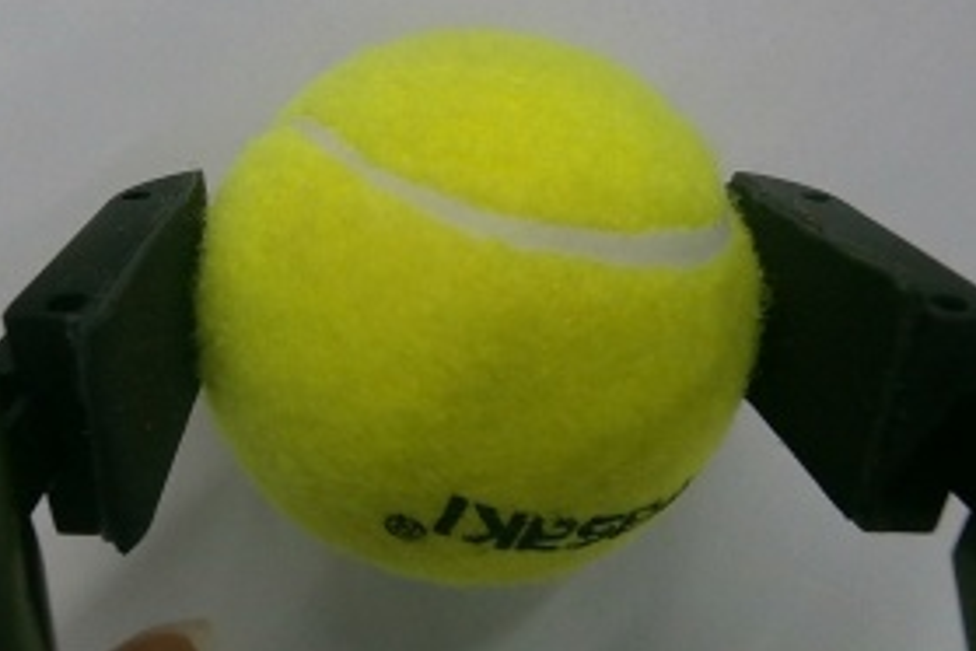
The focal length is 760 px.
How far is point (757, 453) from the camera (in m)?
0.128
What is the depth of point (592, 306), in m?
0.077
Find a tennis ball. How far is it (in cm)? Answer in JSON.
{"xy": [481, 292], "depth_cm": 7.6}
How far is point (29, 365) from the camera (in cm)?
7.5
